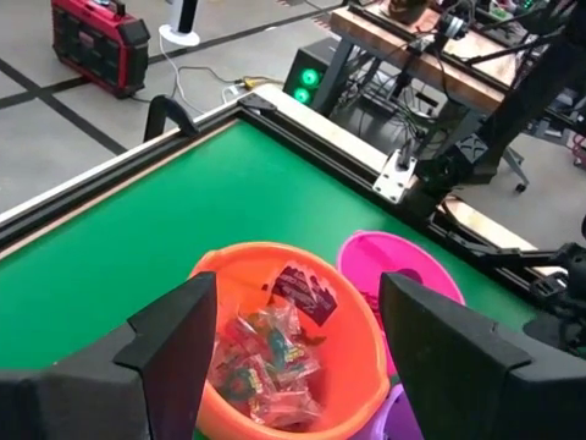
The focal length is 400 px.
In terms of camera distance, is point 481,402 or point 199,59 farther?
point 199,59

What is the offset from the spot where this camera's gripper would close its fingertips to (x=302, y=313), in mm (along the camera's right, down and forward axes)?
(5, 71, 276)

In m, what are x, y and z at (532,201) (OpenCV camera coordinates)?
(1.802, -0.141, 3.084)

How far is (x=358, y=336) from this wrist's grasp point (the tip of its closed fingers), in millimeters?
250

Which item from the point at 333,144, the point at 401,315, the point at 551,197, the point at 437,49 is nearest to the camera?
the point at 401,315

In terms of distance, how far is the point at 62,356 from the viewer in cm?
35.0

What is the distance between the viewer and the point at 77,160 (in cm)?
170.8

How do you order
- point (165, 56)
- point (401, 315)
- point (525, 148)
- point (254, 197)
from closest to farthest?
point (401, 315), point (254, 197), point (165, 56), point (525, 148)

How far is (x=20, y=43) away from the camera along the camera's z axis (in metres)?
2.154

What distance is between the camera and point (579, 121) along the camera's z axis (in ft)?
5.189

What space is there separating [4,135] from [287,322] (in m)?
1.862

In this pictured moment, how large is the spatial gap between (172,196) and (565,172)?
4.154 metres

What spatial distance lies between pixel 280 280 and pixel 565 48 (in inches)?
17.60

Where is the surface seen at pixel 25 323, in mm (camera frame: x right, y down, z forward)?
(-256, 99, 358)

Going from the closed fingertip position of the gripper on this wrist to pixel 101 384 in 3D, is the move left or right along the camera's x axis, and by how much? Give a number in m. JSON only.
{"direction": "left", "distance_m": 0.026}

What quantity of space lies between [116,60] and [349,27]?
3.854 ft

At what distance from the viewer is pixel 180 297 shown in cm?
8.5

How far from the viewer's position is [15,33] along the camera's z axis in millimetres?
2205

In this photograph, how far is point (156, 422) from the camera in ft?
0.204

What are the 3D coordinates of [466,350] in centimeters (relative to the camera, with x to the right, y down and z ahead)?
(3.0, 2.3, 7.1)

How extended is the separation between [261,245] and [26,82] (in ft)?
7.263

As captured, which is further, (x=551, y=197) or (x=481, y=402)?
(x=551, y=197)

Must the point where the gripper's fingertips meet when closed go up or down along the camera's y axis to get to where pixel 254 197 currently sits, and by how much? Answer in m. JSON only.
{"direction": "up", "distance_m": 0.054}

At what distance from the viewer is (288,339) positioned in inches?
13.86

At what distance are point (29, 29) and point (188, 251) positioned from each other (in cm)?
259.5

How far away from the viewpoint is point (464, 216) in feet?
2.524

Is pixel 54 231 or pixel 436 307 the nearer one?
pixel 436 307
